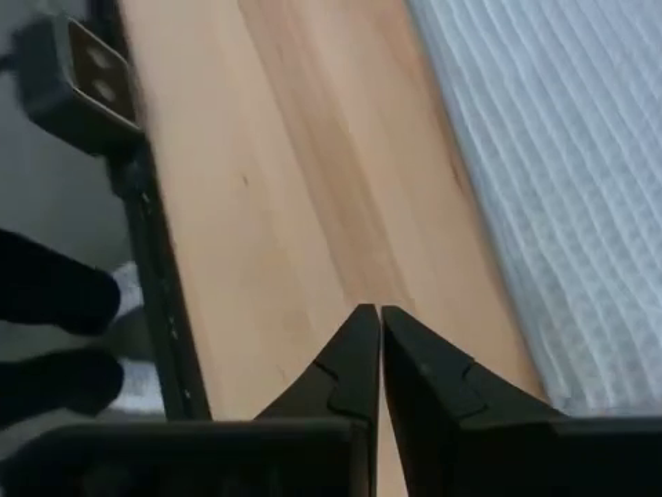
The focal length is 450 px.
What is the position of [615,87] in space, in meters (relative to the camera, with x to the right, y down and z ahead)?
(0.120, -0.068, 0.184)

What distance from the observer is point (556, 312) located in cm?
17.1

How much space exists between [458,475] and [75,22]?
22.6 centimetres

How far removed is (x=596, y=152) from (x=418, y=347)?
148 millimetres

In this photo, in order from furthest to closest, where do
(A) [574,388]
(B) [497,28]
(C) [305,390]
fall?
(B) [497,28] → (A) [574,388] → (C) [305,390]

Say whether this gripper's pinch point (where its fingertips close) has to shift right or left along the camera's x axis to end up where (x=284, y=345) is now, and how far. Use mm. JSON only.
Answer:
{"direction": "left", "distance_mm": 34}

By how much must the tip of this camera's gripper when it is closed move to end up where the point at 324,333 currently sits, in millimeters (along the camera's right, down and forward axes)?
(-17, 17, 81)

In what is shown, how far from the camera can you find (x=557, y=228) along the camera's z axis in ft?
0.582

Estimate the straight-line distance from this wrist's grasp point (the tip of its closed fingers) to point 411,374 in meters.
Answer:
0.029

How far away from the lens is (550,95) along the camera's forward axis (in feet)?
0.620

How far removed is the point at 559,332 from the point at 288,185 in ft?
0.423

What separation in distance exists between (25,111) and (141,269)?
0.262ft

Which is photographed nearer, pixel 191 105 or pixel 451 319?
pixel 451 319

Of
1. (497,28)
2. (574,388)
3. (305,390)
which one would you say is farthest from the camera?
(497,28)

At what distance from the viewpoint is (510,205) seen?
7.22 inches

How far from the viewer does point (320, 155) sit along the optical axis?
0.207 metres

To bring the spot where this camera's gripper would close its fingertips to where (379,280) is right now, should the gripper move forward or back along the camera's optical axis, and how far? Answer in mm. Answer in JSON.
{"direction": "forward", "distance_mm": 80}

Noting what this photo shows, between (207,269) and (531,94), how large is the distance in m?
0.163

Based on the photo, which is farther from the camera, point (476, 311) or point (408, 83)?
point (408, 83)

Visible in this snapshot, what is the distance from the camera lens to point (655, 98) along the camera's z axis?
17.9 centimetres

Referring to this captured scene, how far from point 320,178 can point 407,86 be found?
0.058 meters

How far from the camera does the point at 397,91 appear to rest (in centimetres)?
20.5

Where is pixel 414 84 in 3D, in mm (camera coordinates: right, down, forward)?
(38, -75, 204)

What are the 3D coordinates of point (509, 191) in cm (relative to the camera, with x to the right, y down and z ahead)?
(7.5, -2.4, 18.5)

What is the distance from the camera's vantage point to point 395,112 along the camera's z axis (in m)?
0.203

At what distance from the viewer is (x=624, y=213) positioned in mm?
173

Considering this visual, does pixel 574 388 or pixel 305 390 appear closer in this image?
pixel 305 390
